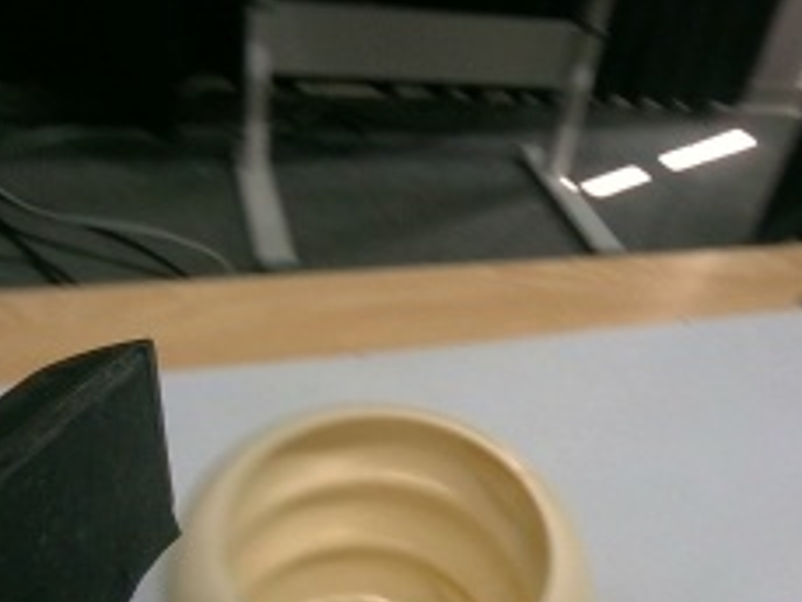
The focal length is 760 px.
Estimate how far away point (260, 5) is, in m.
1.468
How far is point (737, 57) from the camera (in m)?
2.555
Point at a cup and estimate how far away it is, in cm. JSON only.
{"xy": [383, 593], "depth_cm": 26.4}
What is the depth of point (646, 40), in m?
2.384
